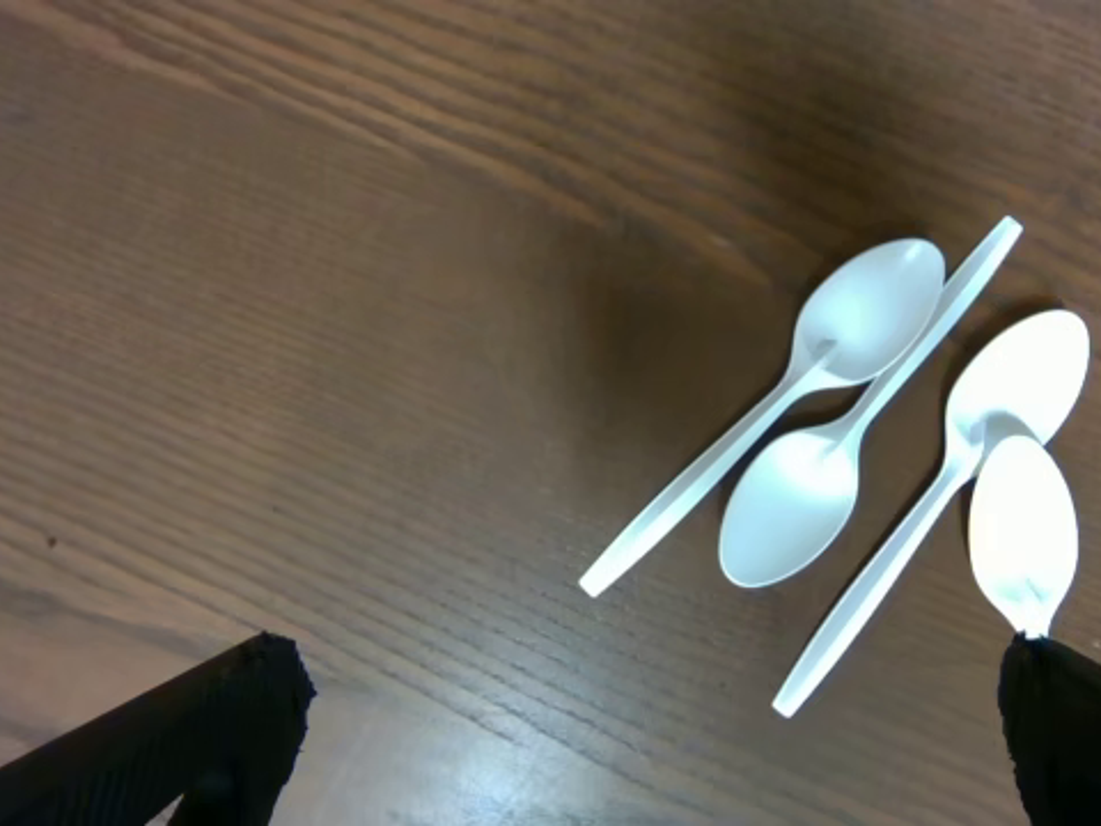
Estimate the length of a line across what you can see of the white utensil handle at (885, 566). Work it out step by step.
True size ≈ 10.7 cm
Endpoints: (777, 711), (963, 463)
Size in the image = sqrt((963 - 777)^2 + (711 - 463)^2) = 310 px
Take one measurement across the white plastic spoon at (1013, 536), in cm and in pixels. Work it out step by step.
True size ≈ 3.7 cm
Endpoints: (969, 536), (1076, 536)
Size in the image = 1076 - 969 = 107 px
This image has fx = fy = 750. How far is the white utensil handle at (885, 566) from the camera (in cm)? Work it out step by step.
Distance from the camera = focal length * true size / size in the image = 750 * 10.7 / 310 = 25.9 cm
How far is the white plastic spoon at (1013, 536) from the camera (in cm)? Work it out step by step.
Distance from the camera = focal length * true size / size in the image = 750 * 3.7 / 107 = 25.9 cm
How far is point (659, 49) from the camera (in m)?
0.281
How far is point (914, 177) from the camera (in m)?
0.276
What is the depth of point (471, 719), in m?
0.252
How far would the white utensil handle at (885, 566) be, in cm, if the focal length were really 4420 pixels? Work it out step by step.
Distance from the camera = focal length * true size / size in the image = 4420 * 10.7 / 310 = 152.6 cm
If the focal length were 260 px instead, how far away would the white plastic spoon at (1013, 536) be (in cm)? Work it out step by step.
Distance from the camera = focal length * true size / size in the image = 260 * 3.7 / 107 = 9.0 cm
